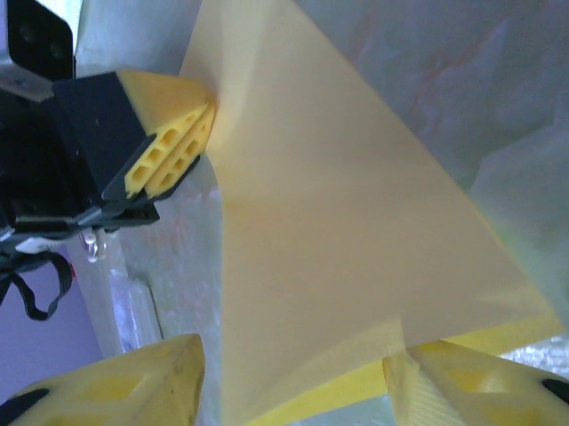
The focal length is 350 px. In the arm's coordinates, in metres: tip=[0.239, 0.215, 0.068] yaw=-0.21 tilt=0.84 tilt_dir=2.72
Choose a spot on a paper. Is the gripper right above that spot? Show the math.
Paper: pixel (360, 257)
Where the gripper would land: (401, 282)
Error right in the image ≈ -0.019 m
Error up in the image ≈ 0.005 m
Image right, in the arm's axes = (cos(yaw), sin(yaw)) = (cos(-0.21), sin(-0.21)) = (0.978, -0.208)
Image up, in the arm's axes = (-sin(yaw), cos(yaw)) = (0.208, 0.978)
Move = error right × image right + error up × image up = -0.019 × (0.978, -0.208) + 0.005 × (0.208, 0.978) = (-0.018, 0.009) m
New position = tip + move = (0.239, 0.215) + (-0.018, 0.009) = (0.221, 0.224) m
Length of the move = √((-0.018)² + 0.009²) = 0.02012 m
Lined up (within 0.02 m)? 0.02012 ≥ 0.02, so no
